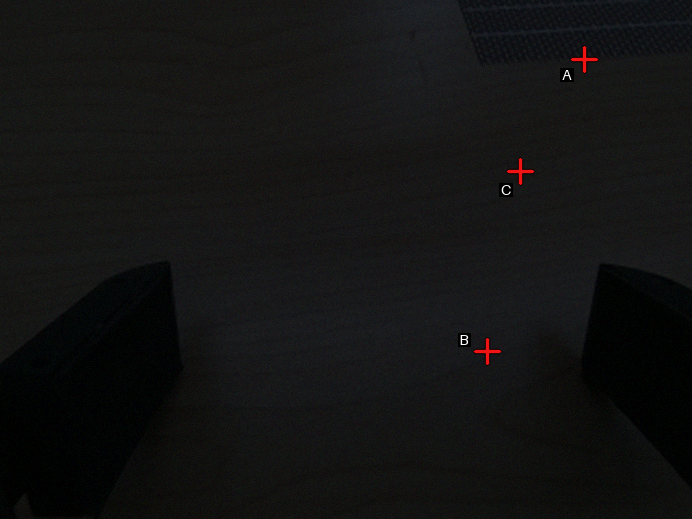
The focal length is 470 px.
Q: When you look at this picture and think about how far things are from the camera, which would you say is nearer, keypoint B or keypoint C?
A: Keypoint B.
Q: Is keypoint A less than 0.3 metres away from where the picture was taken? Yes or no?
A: yes
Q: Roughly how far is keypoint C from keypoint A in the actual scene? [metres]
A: Somewhere around 0.050 metres.
